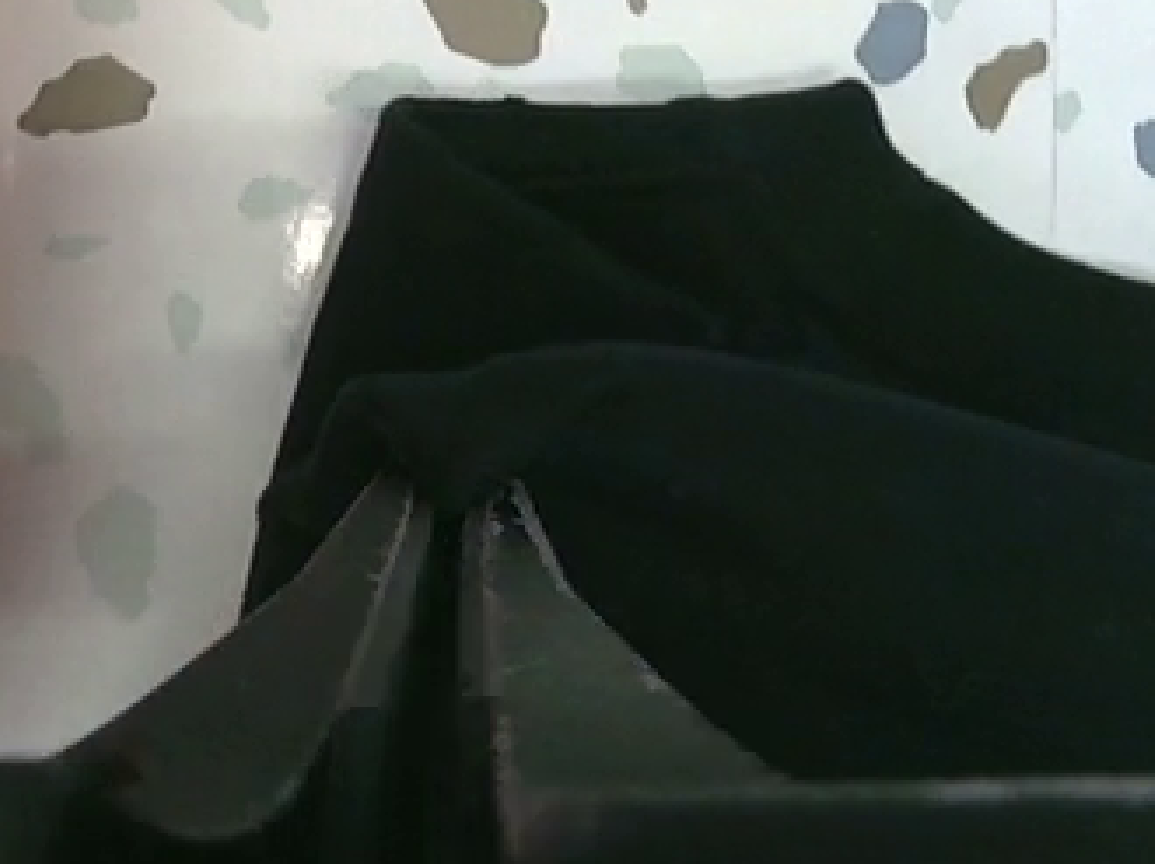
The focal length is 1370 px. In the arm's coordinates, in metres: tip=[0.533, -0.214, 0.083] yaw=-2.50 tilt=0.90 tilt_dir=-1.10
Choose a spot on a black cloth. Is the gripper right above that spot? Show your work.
Black cloth: pixel (943, 498)
Spot straight below the gripper: (379, 446)
Gap right in the image ≈ 0.074 m
Gap up in the image ≈ -0.006 m
Image right, in the arm's axes = (cos(yaw), sin(yaw)) = (cos(-2.50), sin(-2.50)) = (-0.801, -0.598)
Image up, in the arm's axes = (-sin(yaw), cos(yaw)) = (0.598, -0.801)
Move = gap right · image right + gap up · image up = 0.074 · (-0.801, -0.598) + (-0.006) · (0.598, -0.801) = (-0.063, -0.039) m
Target = tip + move = (0.533, -0.214) + (-0.063, -0.039) = (0.470, -0.253) m
Length of the move = √((-0.063)² + (-0.039)²) = 0.074 m
Lined up (within 0.02 m)? 0.074 ≥ 0.02, so no
